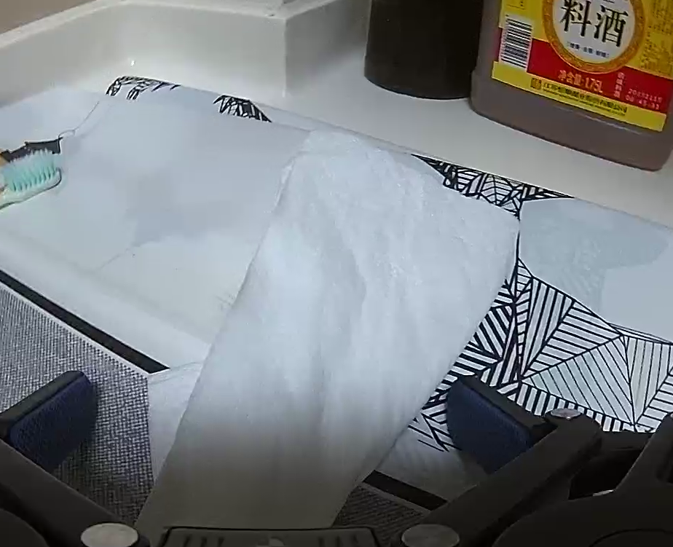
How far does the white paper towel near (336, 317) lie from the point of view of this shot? 14.2 cm.
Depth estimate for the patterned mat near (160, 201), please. 22.2 cm.
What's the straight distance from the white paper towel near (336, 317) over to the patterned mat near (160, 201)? 11.7 cm.
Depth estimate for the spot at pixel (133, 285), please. 18.3 cm.
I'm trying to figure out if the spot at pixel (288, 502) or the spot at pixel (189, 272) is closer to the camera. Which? The spot at pixel (288, 502).
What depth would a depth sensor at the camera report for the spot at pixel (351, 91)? 35.3 cm.
